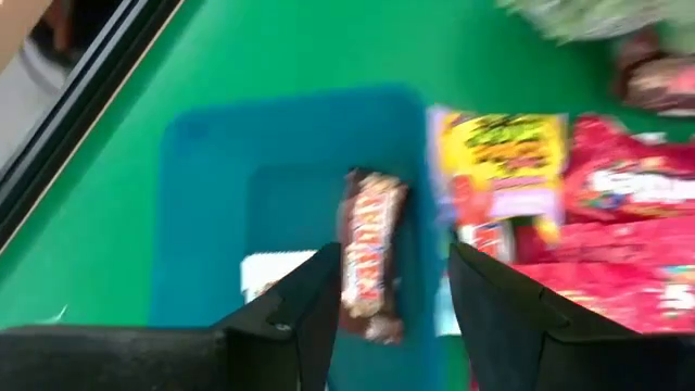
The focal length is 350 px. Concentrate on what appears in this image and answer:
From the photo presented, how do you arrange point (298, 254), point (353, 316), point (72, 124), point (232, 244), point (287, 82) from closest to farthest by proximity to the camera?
point (353, 316), point (298, 254), point (232, 244), point (287, 82), point (72, 124)

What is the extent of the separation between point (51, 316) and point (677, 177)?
0.38 metres

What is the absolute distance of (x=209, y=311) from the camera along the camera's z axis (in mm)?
190

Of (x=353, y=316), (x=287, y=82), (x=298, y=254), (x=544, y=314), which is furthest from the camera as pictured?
(x=287, y=82)

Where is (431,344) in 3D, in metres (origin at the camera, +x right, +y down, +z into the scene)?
(0.044, 0.079, 0.188)

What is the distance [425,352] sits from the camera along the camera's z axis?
188 mm

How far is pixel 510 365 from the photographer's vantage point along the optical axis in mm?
68

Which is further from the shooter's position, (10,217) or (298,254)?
(10,217)

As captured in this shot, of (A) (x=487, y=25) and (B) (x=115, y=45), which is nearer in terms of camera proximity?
(A) (x=487, y=25)

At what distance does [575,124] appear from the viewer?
0.19 metres

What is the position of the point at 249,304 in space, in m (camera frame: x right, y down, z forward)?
(-0.019, 0.020, 0.067)

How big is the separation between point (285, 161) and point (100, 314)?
0.16 meters

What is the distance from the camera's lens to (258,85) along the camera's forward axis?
239mm

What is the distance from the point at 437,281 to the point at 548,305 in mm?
113

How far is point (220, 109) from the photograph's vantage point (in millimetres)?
170

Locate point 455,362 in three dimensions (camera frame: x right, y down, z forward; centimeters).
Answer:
(5.5, 8.6, 18.4)

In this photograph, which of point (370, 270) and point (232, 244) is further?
point (232, 244)

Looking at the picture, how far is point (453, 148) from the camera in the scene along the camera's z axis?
17.8cm

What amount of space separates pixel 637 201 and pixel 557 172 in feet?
0.13

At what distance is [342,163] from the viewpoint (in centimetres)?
21.6

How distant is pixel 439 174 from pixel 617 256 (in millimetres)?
91

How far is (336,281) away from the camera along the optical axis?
0.09m

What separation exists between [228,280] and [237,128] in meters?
0.09
